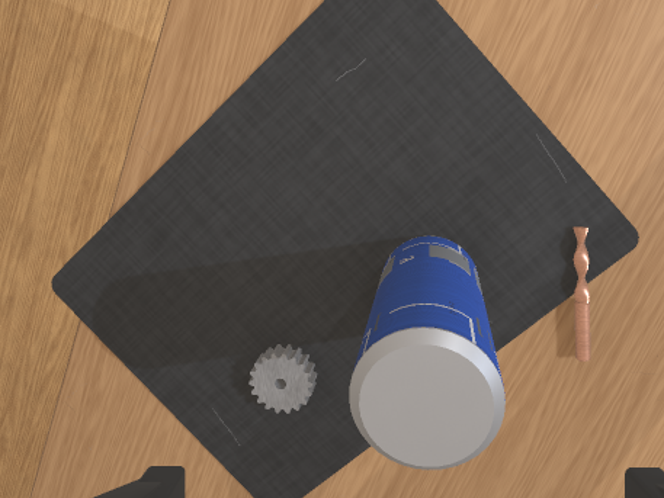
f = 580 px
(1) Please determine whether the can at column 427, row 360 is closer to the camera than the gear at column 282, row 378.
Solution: yes
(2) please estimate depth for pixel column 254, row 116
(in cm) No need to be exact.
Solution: Approximately 31 centimetres.
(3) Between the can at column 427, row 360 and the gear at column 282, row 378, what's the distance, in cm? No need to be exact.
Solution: Estimated: 16 centimetres.
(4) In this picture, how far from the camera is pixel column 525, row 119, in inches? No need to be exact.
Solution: 11 inches.
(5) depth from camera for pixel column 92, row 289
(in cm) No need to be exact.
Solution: I'd say 36 centimetres.
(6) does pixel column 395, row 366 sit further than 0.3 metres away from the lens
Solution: no
